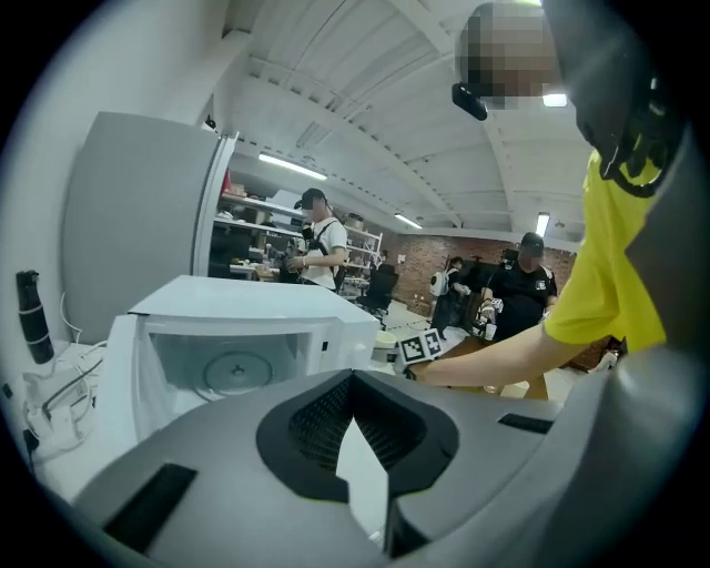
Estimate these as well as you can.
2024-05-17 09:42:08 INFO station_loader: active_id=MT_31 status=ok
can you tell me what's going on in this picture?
it's a fisheye view over a grey gripper, with a white microwave in front of it and several people standing or sitting around a workshop-like room with shelves.
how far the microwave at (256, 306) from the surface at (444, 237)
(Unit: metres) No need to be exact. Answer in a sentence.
I'd say 5.5m.
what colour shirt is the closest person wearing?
it's bright yellow.
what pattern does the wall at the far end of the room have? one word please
brick
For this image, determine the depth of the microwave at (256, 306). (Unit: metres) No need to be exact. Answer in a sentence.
That's 0.3m.
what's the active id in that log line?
it's MT_31
